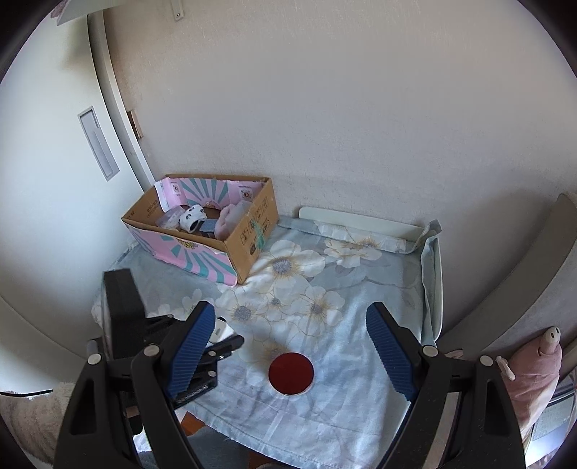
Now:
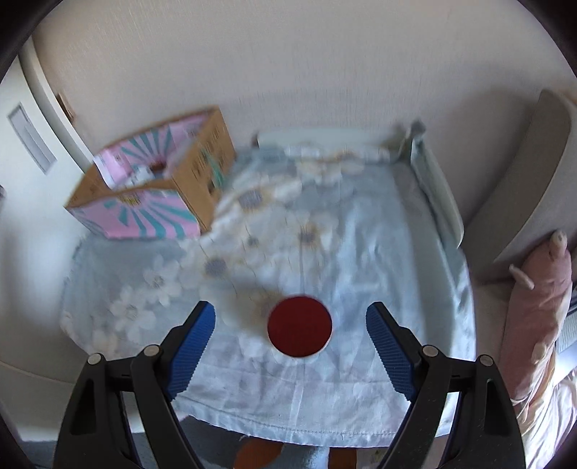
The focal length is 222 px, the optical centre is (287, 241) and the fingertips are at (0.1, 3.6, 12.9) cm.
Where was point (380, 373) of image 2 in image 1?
[341, 422]
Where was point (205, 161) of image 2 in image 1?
[252, 229]
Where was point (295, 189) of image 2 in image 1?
[318, 266]
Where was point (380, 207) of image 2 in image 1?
[382, 296]
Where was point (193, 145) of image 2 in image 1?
[245, 213]
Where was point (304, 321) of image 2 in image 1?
[296, 371]
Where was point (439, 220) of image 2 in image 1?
[426, 314]
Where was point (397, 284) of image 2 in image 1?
[375, 361]
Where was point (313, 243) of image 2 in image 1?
[320, 316]
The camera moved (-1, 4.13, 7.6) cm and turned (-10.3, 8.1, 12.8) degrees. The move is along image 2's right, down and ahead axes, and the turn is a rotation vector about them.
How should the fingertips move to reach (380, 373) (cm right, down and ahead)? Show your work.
Match in image 1: (341, 422)
Lens distortion: too large to triangulate
Depth by eye ≈ 17.7 cm
Right of the camera ≈ 9.2 cm
Down from the camera ≈ 13.2 cm
Offset = (right, down, depth) - fingertips = (9.2, 13.2, 17.7) - (0.1, 3.6, 12.9) = (9.1, 9.6, 4.8) cm
Between the fingers? no
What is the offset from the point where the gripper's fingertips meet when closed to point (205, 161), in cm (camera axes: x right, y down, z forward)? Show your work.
Match in image 1: (252, 229)
Lens distortion: too large to triangulate
Depth by eye ≈ 27.2 cm
Right of the camera ≈ -11.1 cm
Down from the camera ≈ -10.7 cm
Offset = (right, down, depth) - fingertips = (-11.1, -10.7, 27.2) - (0.1, 3.6, 12.9) = (-11.2, -14.3, 14.3) cm
Between the fingers? no
